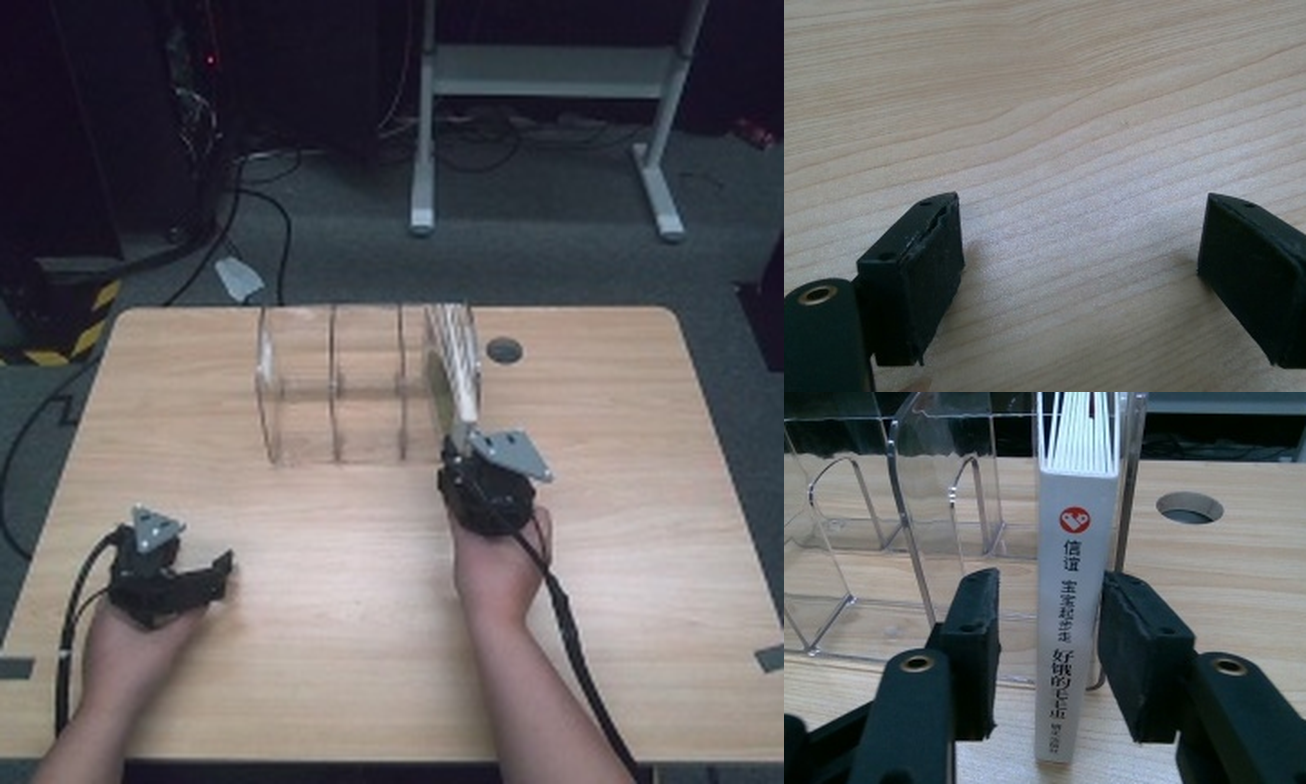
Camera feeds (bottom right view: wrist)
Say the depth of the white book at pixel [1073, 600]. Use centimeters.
9.5

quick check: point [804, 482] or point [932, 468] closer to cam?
point [932, 468]

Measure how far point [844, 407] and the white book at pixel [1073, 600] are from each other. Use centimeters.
20.7

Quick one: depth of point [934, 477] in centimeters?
16.8

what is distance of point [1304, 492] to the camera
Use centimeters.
33.1

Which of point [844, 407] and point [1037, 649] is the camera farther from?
point [844, 407]

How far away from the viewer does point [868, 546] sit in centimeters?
29.3

